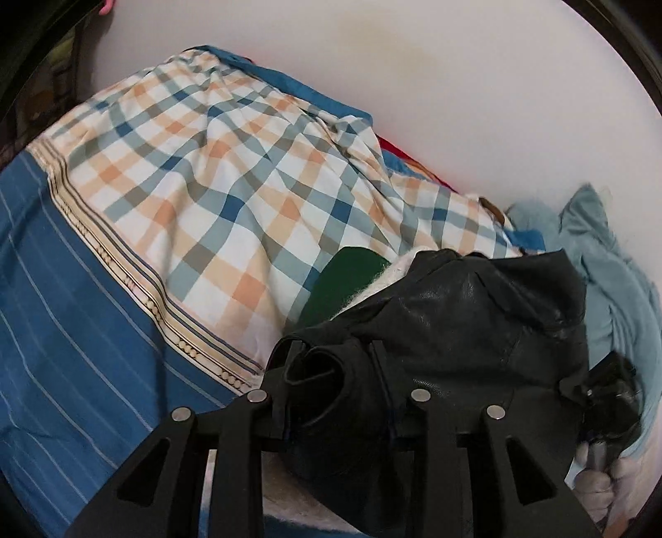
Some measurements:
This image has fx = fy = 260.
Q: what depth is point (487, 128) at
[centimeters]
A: 46.6 centimetres.
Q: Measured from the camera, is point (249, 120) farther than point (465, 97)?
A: No.
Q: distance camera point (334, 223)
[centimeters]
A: 34.2 centimetres.
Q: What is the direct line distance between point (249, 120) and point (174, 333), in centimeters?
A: 37.2 centimetres.
